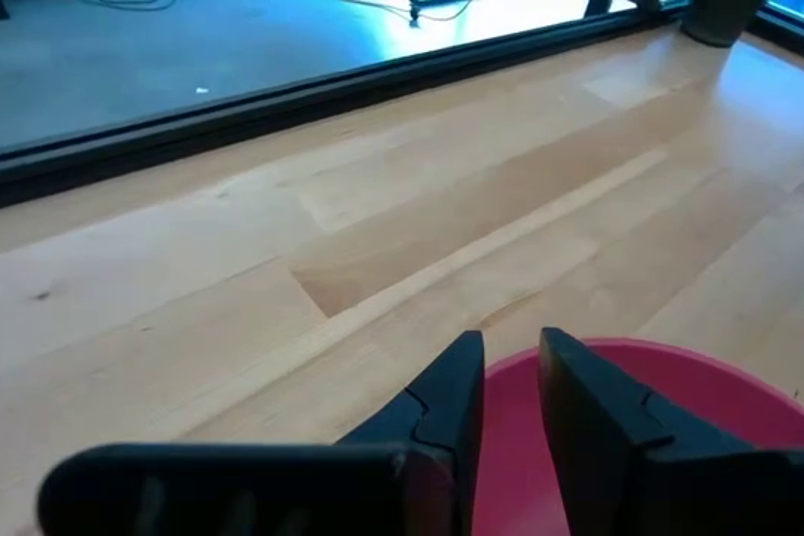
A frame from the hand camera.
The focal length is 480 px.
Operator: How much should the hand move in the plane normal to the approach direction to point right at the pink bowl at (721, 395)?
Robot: right by 0.067 meters, down by 0.027 meters
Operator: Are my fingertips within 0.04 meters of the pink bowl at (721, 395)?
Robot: no
